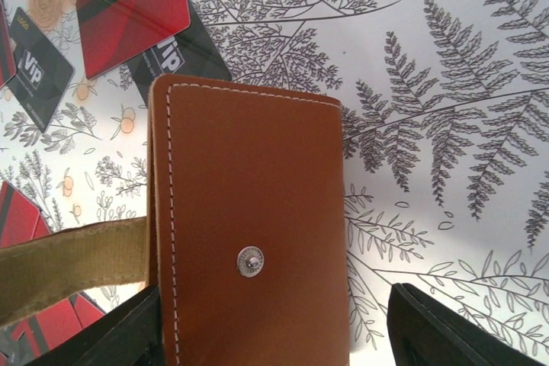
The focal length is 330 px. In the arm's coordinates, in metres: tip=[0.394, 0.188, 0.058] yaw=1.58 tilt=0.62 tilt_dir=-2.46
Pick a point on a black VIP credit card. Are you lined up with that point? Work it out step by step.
Black VIP credit card: at (38, 84)
Going straight down, the gripper lands at: (293, 295)
Error right in the picture ≈ -0.207 m
Error up in the picture ≈ 0.112 m
Picture right, in the arm's axes = (cos(yaw), sin(yaw)) = (cos(1.58), sin(1.58)) = (-0.009, 1.000)
Picture up, in the arm's axes = (-sin(yaw), cos(yaw)) = (-1.000, -0.009)
Move = error right * picture right + error up * picture up = -0.207 * (-0.009, 1.000) + 0.112 * (-1.000, -0.009) = (-0.110, -0.208) m
New position = tip + move = (0.394, 0.188) + (-0.110, -0.208) = (0.284, -0.020) m
Length of the move = sqrt((-0.110)^2 + (-0.208)^2) = 0.235 m
Lined up (within 0.02 m)? 0.235 >= 0.02, so no
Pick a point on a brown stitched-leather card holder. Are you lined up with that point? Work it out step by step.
Brown stitched-leather card holder: at (247, 141)
Going straight down, the gripper lands at: (293, 295)
Error right in the picture ≈ -0.007 m
Error up in the picture ≈ 0.047 m
Picture right, in the arm's axes = (cos(yaw), sin(yaw)) = (cos(1.58), sin(1.58)) = (-0.009, 1.000)
Picture up, in the arm's axes = (-sin(yaw), cos(yaw)) = (-1.000, -0.009)
Move = error right * picture right + error up * picture up = -0.007 * (-0.009, 1.000) + 0.047 * (-1.000, -0.009) = (-0.047, -0.007) m
New position = tip + move = (0.394, 0.188) + (-0.047, -0.007) = (0.347, 0.181) m
Length of the move = sqrt((-0.047)^2 + (-0.007)^2) = 0.048 m
Lined up (within 0.02 m)? 0.048 >= 0.02, so no
